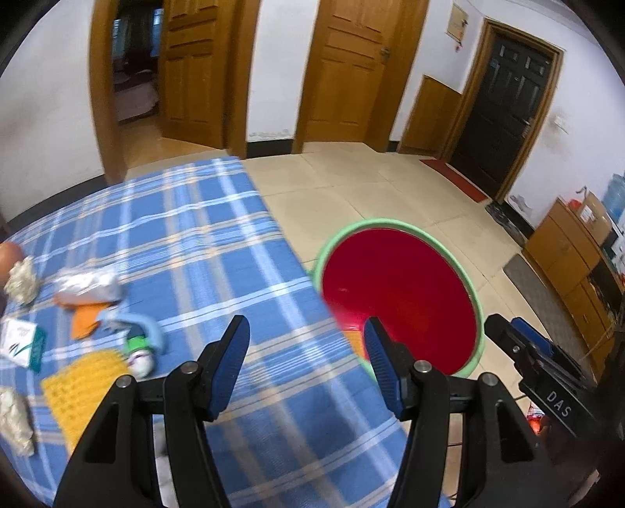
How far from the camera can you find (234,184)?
315 millimetres

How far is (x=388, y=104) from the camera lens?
1747 millimetres

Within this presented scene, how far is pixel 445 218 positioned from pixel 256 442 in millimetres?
1714

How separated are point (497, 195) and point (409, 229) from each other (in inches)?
96.67

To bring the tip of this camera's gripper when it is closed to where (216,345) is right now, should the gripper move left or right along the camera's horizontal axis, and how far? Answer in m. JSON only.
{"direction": "left", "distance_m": 0.037}

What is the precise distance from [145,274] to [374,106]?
2.329m

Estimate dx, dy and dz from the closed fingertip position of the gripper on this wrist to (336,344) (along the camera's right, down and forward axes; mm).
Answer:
(22, 37, 61)

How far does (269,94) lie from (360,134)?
1128 millimetres

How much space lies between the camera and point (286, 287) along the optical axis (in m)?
0.220

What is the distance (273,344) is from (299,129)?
1690 mm

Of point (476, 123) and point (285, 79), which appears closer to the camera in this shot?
point (285, 79)

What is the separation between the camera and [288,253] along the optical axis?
24.7 cm

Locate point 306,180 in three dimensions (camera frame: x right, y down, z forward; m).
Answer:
(-0.023, -0.487, 1.447)

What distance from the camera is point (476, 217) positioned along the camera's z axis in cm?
160.9

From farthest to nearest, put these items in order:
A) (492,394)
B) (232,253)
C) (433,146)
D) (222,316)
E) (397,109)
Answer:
(433,146)
(397,109)
(232,253)
(222,316)
(492,394)

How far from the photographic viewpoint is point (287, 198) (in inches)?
50.58

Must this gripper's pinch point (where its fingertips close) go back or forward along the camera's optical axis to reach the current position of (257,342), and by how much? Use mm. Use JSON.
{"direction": "forward", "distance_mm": 51}

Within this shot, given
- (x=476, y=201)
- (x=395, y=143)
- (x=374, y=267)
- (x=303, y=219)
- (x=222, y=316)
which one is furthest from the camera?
(x=395, y=143)

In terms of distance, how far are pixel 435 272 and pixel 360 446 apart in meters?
0.292

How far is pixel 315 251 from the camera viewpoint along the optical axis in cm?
104.7

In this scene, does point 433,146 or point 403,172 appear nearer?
point 403,172

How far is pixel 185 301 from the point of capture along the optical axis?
7.56 inches

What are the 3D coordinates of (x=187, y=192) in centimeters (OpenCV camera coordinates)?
(-16.9, -9.2, 29.3)

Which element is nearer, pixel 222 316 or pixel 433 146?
pixel 222 316

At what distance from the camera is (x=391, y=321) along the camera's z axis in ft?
1.497

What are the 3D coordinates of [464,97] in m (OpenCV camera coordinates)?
(1.710, -1.784, 1.789)

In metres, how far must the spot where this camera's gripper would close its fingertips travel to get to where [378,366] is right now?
0.050
